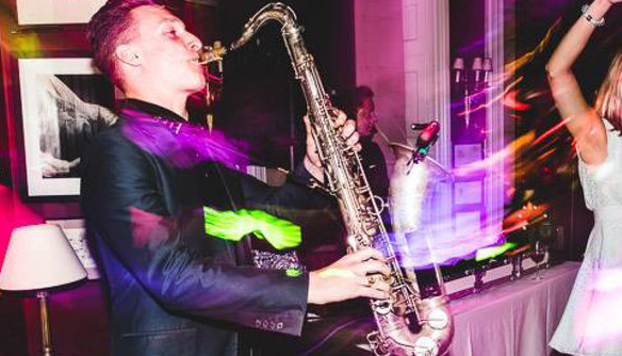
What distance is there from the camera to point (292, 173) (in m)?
2.10

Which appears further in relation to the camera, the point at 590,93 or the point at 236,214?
the point at 590,93

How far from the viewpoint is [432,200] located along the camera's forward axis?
528cm

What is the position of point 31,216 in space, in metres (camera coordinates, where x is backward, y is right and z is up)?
(-3.04, -1.48, -0.21)

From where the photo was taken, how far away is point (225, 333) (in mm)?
1628

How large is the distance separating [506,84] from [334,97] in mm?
2929

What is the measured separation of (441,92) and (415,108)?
0.28 m

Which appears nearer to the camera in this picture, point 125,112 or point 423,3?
point 125,112

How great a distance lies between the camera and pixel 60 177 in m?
3.04

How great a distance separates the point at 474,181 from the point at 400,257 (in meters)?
3.78

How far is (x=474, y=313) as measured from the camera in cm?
291

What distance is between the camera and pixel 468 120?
552 centimetres

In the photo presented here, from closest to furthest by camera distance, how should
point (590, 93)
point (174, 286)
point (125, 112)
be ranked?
point (174, 286), point (125, 112), point (590, 93)

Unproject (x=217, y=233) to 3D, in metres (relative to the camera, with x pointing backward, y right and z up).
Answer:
(-1.67, -0.27, -0.17)

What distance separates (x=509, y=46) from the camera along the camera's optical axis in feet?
19.2

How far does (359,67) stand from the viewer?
505 cm

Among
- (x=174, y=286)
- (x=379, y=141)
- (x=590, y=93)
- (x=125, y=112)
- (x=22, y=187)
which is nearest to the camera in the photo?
(x=174, y=286)

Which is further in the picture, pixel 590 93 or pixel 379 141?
pixel 590 93

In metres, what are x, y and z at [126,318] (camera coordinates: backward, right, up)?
(-1.59, -0.52, -0.39)

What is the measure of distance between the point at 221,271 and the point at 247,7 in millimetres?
2351

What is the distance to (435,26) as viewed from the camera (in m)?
5.15

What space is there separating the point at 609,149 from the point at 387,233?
1224mm

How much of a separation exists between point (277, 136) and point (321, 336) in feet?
4.06
